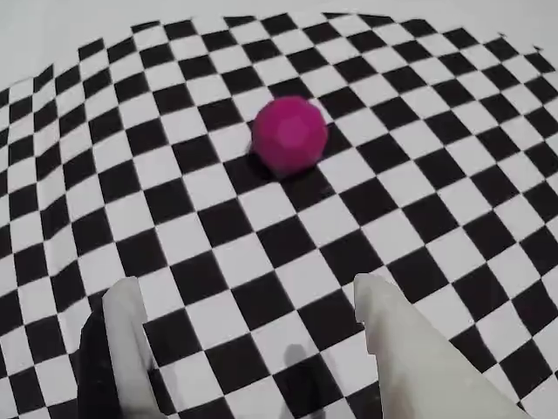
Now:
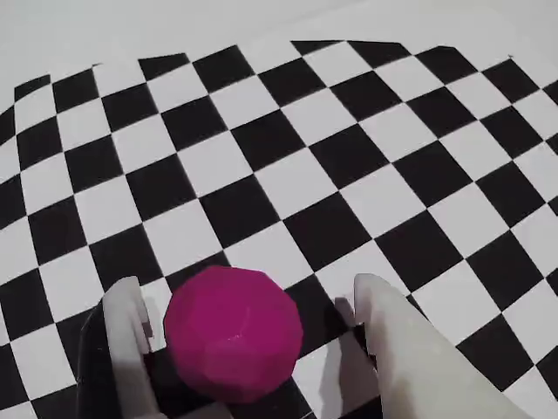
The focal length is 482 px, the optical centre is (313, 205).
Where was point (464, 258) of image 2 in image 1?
[421, 119]
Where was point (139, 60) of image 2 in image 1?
[225, 18]
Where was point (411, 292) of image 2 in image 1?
[389, 132]
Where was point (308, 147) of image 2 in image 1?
[331, 63]
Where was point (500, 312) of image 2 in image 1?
[443, 146]
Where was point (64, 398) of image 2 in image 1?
[171, 187]
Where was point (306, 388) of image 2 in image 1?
[328, 174]
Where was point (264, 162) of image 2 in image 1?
[306, 70]
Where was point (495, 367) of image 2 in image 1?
[441, 173]
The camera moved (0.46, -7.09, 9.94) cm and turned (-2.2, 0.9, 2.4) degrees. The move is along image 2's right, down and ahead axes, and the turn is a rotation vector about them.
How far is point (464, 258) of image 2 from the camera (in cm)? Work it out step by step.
In image 1: (421, 119)
Lens distortion: too large to triangulate
Estimated depth ≈ 13.6 cm
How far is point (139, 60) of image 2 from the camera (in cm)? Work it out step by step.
In image 1: (225, 18)
Lens distortion: too large to triangulate
Estimated depth ≈ 18.0 cm
